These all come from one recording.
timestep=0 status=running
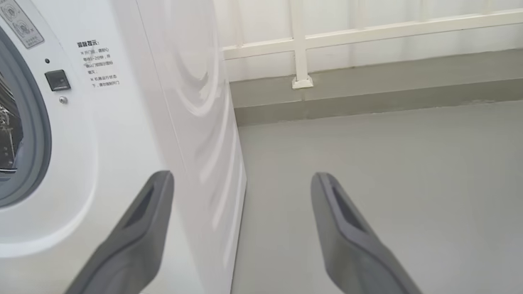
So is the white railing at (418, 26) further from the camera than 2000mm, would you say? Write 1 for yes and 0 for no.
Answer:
0
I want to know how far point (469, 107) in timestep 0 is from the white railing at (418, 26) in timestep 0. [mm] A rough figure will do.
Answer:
317
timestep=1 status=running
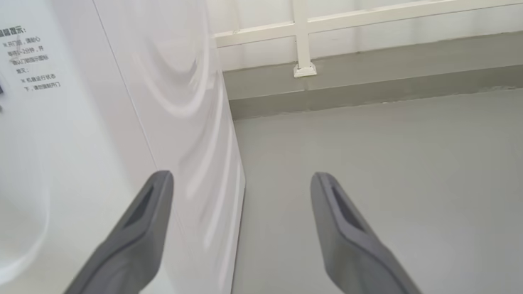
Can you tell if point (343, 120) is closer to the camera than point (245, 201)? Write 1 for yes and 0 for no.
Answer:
0
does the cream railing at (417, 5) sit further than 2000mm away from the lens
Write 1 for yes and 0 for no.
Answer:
0
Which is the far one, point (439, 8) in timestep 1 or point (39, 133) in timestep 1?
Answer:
point (439, 8) in timestep 1
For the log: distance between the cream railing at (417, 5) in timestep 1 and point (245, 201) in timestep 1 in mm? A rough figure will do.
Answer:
829
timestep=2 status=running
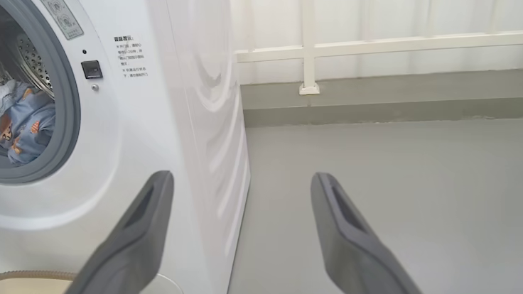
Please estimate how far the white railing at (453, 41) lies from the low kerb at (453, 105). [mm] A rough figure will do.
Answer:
240
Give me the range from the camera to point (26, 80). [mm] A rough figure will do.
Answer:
541
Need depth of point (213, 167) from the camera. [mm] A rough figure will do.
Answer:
587
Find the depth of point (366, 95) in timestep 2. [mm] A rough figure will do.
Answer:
1292
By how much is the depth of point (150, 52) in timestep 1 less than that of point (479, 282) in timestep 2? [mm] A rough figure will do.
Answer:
304
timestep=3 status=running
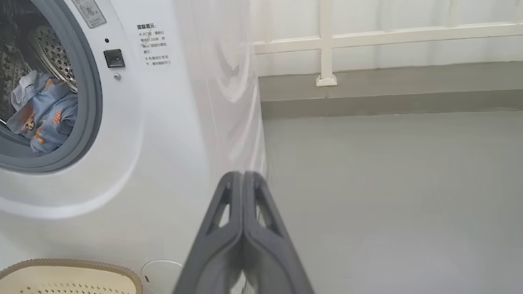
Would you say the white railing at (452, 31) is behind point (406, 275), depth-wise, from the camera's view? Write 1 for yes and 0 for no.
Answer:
1
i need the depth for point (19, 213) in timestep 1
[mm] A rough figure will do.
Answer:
340
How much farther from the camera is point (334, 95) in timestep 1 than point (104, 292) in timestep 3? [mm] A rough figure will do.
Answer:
532
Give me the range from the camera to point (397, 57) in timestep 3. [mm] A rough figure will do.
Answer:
1405
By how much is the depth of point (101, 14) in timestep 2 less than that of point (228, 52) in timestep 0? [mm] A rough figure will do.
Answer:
930
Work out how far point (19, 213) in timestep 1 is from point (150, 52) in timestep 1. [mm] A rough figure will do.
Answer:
219
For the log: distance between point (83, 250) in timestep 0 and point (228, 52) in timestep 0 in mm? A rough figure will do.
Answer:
969
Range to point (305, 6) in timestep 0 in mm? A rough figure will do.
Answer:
1253
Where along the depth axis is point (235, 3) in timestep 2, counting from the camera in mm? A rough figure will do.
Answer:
1308
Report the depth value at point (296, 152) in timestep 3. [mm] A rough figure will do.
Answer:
1092
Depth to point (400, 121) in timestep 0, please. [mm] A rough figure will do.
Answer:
1149
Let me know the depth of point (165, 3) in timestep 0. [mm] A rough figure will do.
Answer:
433
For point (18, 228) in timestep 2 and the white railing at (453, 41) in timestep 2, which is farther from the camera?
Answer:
white railing at (453, 41) in timestep 2
